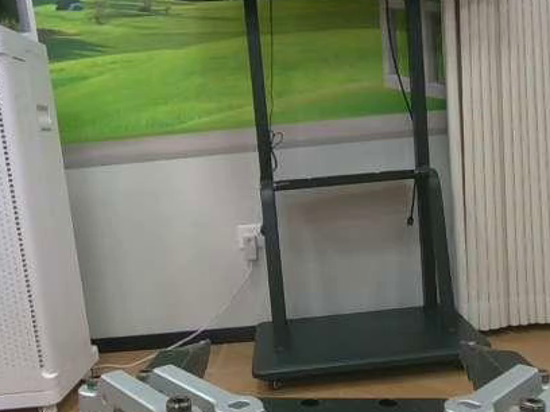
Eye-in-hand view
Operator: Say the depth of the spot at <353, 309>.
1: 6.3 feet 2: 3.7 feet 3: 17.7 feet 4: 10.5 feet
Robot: 1: 6.3 feet
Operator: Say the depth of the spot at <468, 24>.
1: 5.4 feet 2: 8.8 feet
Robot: 1: 5.4 feet
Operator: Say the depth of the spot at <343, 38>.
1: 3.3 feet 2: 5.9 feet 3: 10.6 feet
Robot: 2: 5.9 feet
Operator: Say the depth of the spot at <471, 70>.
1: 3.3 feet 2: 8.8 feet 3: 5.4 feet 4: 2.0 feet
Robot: 3: 5.4 feet
